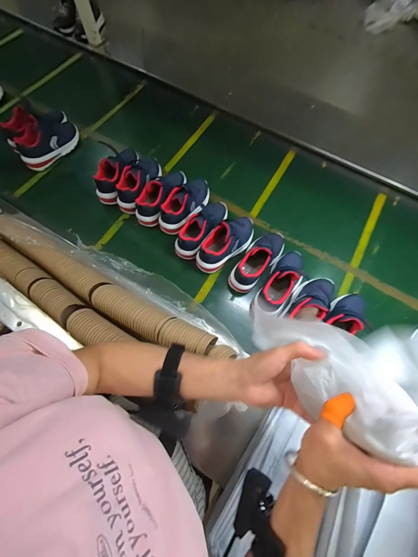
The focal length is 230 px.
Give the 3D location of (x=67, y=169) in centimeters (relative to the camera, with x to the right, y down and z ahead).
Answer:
(-48.2, -37.2, 78.4)

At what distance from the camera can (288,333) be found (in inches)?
11.96

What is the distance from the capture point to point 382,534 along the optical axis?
0.300m

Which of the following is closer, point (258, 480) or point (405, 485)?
point (405, 485)

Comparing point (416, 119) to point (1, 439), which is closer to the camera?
point (1, 439)

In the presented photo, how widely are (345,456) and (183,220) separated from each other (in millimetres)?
633

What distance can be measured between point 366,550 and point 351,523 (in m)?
0.033

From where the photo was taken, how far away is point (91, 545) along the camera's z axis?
0.489 ft

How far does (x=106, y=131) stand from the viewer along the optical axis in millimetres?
920

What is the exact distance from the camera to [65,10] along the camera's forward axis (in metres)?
1.024

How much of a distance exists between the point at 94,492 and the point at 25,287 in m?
0.474

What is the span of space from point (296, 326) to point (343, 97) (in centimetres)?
208.9

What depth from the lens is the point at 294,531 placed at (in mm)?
232

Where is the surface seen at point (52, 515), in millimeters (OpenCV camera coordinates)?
(-101, 153, 148)

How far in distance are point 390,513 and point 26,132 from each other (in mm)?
1218

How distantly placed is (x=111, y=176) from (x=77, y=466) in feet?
2.363

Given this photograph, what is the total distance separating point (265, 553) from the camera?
24.2 centimetres

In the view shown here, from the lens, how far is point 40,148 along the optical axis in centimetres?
73.2

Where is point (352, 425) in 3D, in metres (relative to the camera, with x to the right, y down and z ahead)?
(0.144, 0.147, 0.229)

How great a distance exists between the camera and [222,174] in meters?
0.813

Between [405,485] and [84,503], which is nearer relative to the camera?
[84,503]

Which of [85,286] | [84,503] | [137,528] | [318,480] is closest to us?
[84,503]

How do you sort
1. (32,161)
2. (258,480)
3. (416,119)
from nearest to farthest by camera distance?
(258,480) → (32,161) → (416,119)
